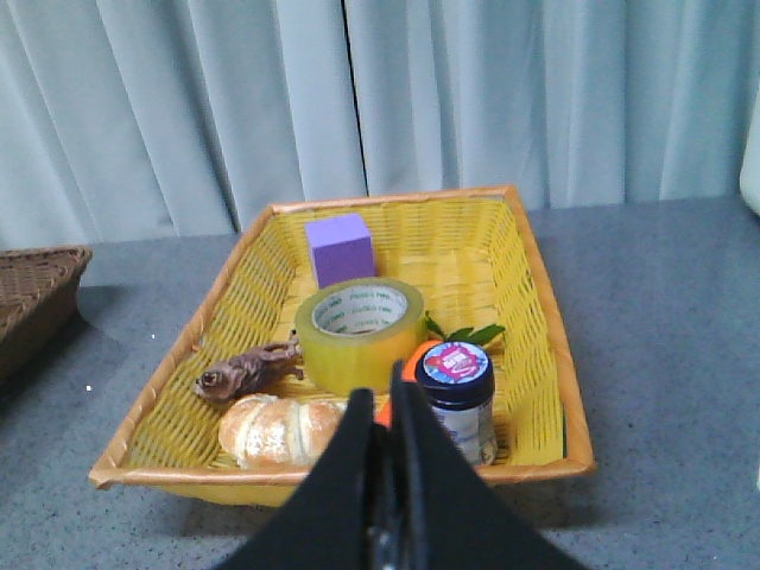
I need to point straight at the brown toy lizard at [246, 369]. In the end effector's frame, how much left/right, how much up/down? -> 10.2 centimetres to the left / 15.2 centimetres down
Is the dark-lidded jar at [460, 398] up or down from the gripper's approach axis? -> down
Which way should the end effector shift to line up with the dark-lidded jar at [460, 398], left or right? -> right
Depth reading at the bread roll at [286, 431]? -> 37.1 centimetres
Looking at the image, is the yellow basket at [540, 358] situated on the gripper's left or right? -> right
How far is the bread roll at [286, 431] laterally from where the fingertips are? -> 6.1 centimetres to the left
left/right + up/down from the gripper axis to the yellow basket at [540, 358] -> 11.1 centimetres to the right / 13.1 centimetres down
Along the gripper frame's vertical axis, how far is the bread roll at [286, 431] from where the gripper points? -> 15.4 centimetres down
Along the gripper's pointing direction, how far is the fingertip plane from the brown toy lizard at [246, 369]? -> 28.6 centimetres
